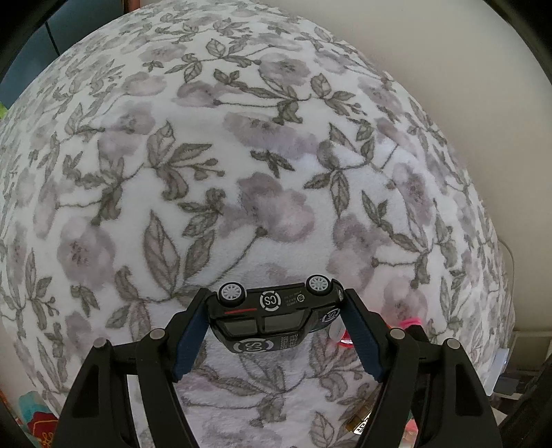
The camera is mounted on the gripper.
Checking: how far is the black toy car seen at (274, 315) from my camera right now? Reply in plain English.
=> From where the picture was taken, the black toy car seen at (274, 315) is about 9.0 centimetres away.
Tell me the distance from the viewpoint to the floral blanket seen at (242, 155). Reply in plain English.
=> The floral blanket seen at (242, 155) is at a depth of 16.2 centimetres.
Tell me which of the surface at (134, 221) and the surface at (323, 321) is more distant from the lens. Reply in plain English.
=> Between the surface at (134, 221) and the surface at (323, 321), the greater distance from the camera belongs to the surface at (134, 221).
The surface at (224, 165) from the floral blanket seen at (242, 155), distance? Reply in plain English.
=> The direct distance between the surface at (224, 165) and the floral blanket seen at (242, 155) works out to 1.7 centimetres.
Work out which of the surface at (165, 96) and the surface at (294, 415) is closer to the camera. Reply in plain English.
=> Between the surface at (165, 96) and the surface at (294, 415), the lens is nearest to the surface at (294, 415).
Now find how far the surface at (323, 321) is from the black toy car seen at (274, 315). Reply in plain English.
=> distance from the black toy car seen at (274, 315) to the surface at (323, 321) is roughly 3.0 centimetres
